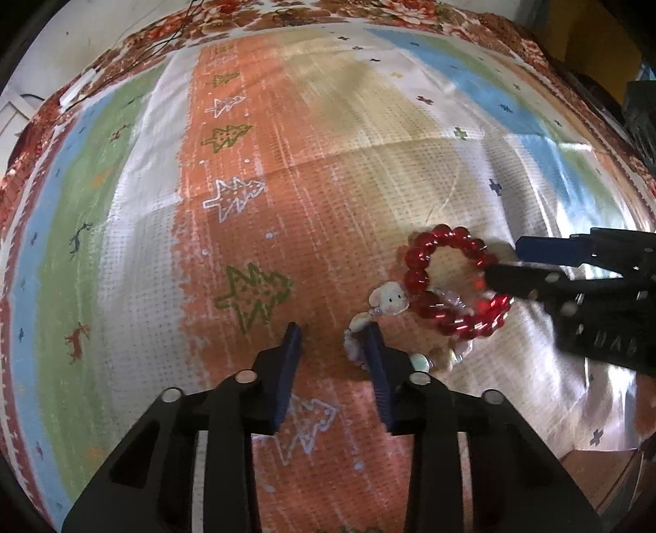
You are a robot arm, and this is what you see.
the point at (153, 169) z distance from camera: 154 mm
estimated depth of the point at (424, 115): 185 mm
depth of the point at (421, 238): 132 mm
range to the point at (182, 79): 219 mm
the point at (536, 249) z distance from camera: 125 mm
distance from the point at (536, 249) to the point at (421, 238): 85 mm
